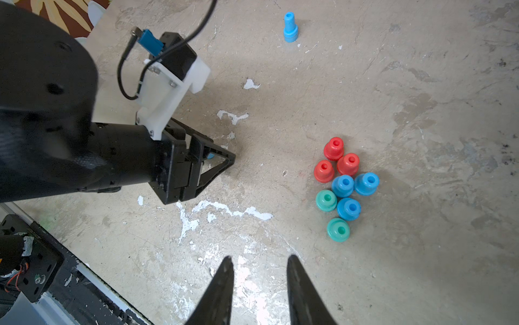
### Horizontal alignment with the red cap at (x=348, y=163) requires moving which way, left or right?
right

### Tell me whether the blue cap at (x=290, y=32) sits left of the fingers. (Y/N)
N

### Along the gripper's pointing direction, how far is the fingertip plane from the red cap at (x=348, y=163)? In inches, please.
5.3 in

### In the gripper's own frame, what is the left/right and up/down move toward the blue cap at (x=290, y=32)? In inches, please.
2.2 in right, 5.3 in up

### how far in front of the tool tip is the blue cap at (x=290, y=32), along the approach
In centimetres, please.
32.5 cm

